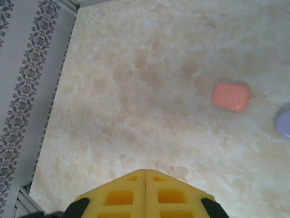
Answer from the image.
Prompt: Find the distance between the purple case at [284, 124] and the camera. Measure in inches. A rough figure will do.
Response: The camera is 10 inches from the purple case at [284, 124].

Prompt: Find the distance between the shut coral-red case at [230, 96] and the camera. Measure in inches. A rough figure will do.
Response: The camera is 12 inches from the shut coral-red case at [230, 96].

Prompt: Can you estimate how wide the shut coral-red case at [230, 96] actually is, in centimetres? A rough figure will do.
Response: That'd be about 6 centimetres.

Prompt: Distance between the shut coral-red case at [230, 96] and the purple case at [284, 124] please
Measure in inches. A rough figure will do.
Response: Looks like 3 inches.

